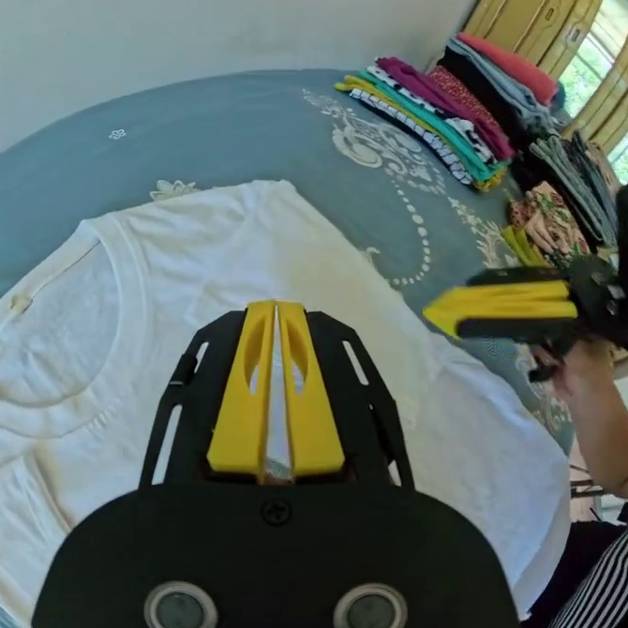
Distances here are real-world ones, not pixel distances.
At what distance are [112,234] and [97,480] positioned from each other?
210mm

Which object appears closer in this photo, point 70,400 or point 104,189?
point 70,400

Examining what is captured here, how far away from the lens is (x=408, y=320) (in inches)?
10.22

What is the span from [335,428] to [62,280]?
25.0cm

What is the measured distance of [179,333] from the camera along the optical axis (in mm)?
188

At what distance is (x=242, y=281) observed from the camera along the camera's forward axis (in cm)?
22.3

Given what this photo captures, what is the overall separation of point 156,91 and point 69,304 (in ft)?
1.433

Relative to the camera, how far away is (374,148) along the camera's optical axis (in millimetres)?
421

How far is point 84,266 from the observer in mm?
173

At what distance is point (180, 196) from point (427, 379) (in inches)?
12.20

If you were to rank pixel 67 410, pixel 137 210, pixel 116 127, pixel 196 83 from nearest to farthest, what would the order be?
pixel 67 410
pixel 137 210
pixel 116 127
pixel 196 83

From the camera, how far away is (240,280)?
22.2 cm

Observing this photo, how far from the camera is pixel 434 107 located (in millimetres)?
419

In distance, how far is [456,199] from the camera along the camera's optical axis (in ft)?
1.471

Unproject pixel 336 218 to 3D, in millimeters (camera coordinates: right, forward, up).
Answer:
(28, 306, 114)

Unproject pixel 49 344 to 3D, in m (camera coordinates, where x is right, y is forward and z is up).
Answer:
(-0.211, 0.141, -0.026)

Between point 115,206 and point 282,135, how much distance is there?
0.266m

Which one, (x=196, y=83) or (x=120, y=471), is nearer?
(x=120, y=471)

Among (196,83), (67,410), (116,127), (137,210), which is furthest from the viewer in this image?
(196,83)

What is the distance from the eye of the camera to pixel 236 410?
72 mm

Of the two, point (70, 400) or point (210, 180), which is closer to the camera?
point (70, 400)

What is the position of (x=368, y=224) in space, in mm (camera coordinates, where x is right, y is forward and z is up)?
(72, 323, 113)

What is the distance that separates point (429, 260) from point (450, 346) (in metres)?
0.129
